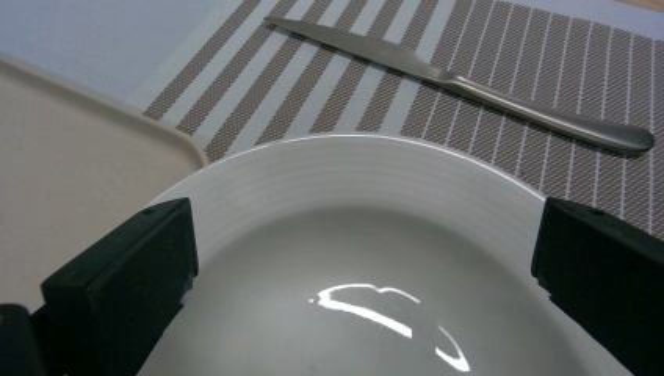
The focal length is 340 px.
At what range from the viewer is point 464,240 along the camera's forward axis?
131 mm

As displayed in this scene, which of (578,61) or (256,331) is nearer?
(256,331)

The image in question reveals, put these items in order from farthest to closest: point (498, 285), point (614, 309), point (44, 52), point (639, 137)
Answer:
point (44, 52)
point (639, 137)
point (498, 285)
point (614, 309)

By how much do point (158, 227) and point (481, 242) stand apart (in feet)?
0.362

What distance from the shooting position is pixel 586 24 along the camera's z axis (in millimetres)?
227

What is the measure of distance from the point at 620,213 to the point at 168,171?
8.78 inches

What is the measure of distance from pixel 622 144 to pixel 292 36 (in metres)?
0.197

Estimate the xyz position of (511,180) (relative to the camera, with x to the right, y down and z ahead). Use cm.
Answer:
(7.0, -0.3, 13.2)

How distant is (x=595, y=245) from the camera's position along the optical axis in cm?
7.2

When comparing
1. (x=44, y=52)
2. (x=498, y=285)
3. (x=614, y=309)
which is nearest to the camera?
(x=614, y=309)

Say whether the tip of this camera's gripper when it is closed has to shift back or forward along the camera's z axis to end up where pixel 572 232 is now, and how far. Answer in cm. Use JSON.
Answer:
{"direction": "back", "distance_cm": 3.4}

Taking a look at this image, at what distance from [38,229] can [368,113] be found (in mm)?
171

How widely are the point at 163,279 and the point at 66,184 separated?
0.440 ft

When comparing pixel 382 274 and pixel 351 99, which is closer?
pixel 382 274

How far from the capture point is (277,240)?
0.135 metres

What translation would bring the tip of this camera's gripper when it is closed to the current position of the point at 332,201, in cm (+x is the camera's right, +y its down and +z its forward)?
(-0.8, -0.1, 2.3)

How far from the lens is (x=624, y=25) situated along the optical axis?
0.227m

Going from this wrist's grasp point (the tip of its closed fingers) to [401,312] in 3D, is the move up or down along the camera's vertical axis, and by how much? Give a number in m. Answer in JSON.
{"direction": "down", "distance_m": 0.043}

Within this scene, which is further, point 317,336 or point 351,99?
point 351,99

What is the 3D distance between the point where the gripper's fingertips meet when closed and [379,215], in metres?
0.027

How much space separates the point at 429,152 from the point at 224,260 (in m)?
0.090

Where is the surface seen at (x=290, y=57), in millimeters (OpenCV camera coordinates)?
(-25, -81, 211)

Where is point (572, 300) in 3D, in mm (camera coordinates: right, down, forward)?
(56, 26, 79)

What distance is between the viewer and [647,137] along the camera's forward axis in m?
0.178

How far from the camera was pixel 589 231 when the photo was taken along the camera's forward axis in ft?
0.242

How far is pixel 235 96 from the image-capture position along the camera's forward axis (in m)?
0.196

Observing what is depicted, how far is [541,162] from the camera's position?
0.177 m
